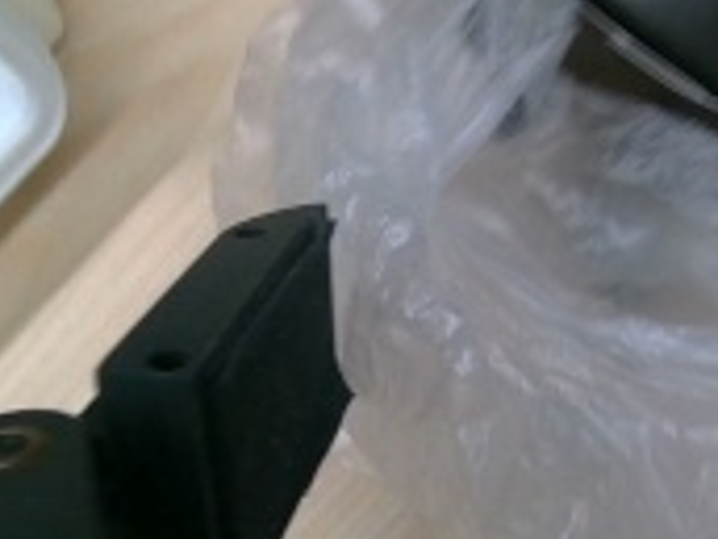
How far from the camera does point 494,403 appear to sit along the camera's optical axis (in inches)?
6.86

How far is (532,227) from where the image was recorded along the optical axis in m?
0.18

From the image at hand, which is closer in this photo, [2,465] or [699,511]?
[2,465]

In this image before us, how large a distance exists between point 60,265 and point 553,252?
10.6 centimetres

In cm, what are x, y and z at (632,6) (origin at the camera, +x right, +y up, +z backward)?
(4.4, 4.3, -14.2)

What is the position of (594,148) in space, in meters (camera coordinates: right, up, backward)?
(0.048, 0.025, -0.180)

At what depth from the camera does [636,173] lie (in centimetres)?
17.9

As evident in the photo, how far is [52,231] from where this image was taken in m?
0.21

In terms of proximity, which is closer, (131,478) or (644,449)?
(131,478)

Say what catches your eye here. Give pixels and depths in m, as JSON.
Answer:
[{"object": "bag", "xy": [640, 461], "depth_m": 0.168}]

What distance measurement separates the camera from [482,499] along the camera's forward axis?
17.4 centimetres

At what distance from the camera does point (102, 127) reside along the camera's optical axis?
0.714 ft

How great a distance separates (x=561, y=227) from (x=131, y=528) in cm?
12.3

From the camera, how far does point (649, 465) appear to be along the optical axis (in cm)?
16.8

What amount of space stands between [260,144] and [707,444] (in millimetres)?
112

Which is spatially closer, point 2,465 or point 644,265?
point 2,465

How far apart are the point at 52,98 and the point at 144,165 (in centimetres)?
2.7

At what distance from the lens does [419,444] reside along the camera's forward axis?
178 millimetres
